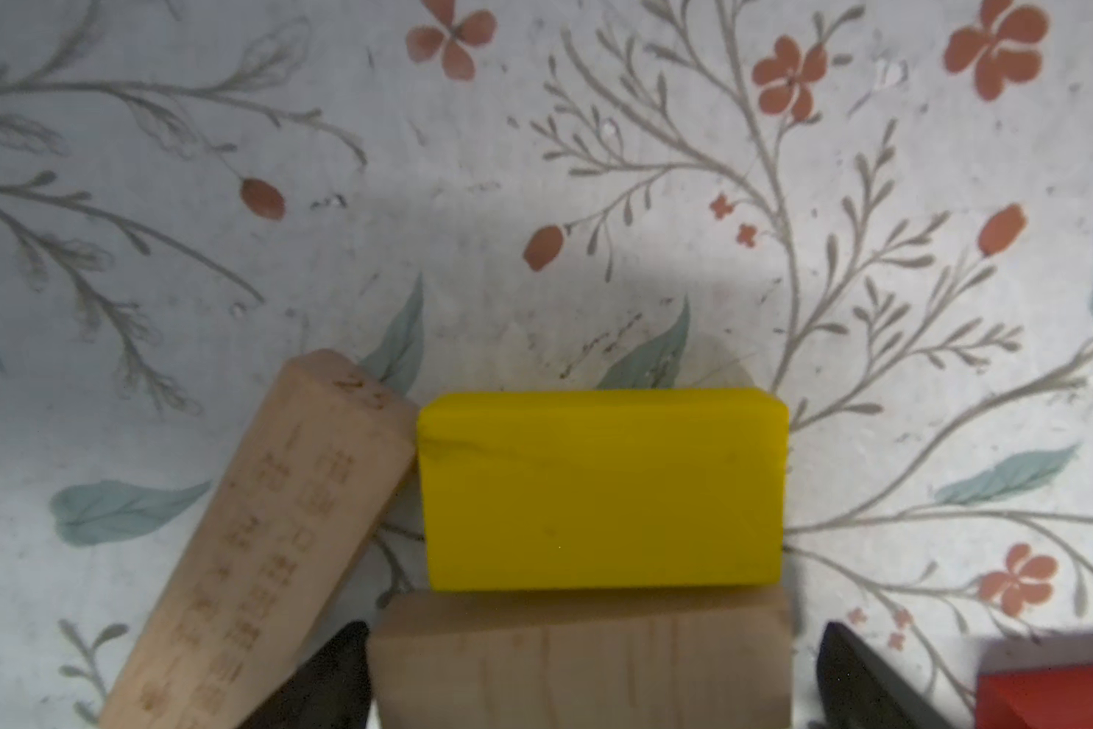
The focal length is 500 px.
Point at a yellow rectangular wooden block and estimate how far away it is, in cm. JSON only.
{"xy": [603, 490], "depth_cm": 8.0}
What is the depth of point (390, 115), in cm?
8.3
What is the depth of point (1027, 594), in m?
0.10
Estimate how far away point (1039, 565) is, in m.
0.10
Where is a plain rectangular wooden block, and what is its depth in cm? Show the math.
Location: (579, 693)
Opposite edges: (372, 680), (792, 651)
Size in the image = √((792 - 372)² + (680 - 651)²) = 421 px
Actual size ≈ 7.3 cm
Distance from the camera = focal length × actual size / size in the image = 500 × 7.3 / 421 = 8.7 cm
